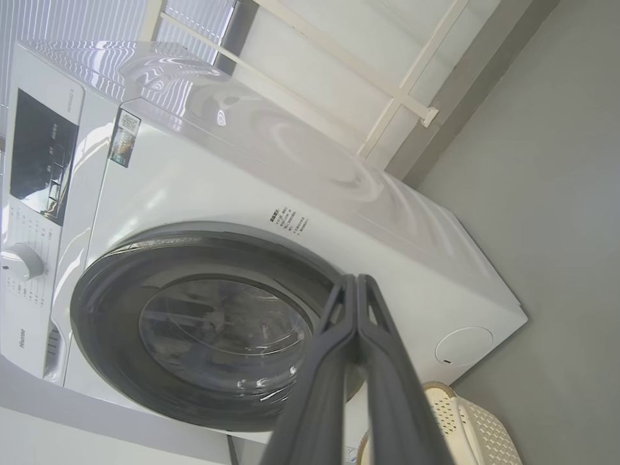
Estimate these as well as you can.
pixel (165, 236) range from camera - 417 millimetres
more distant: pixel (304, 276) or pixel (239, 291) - pixel (239, 291)
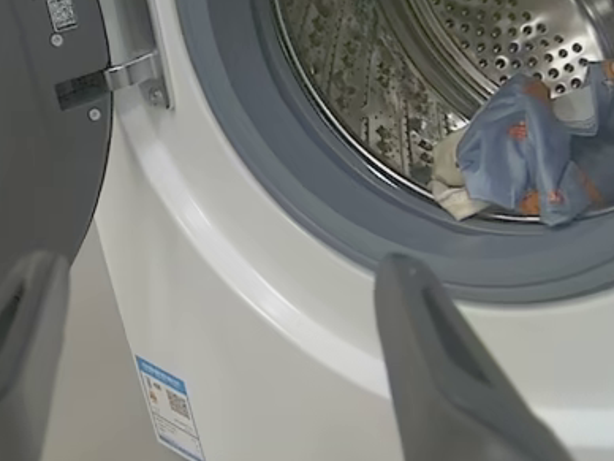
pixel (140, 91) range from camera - 525 millimetres
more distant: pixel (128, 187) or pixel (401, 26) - pixel (401, 26)
